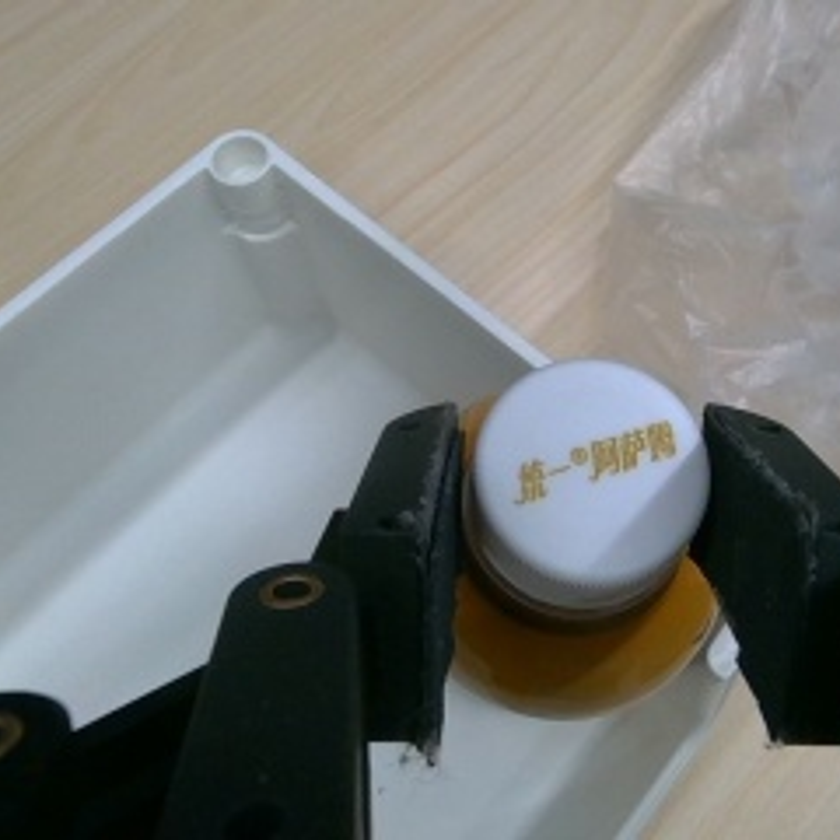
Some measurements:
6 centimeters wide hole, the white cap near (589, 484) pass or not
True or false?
true
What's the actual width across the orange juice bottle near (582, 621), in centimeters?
roughly 2.5 centimeters
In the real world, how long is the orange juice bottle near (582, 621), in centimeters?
roughly 4.8 centimeters
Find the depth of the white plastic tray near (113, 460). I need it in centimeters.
roughly 25.5 centimeters
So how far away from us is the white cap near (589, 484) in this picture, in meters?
roughly 0.087 meters
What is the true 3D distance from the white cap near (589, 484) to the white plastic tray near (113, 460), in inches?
roughly 8.7 inches
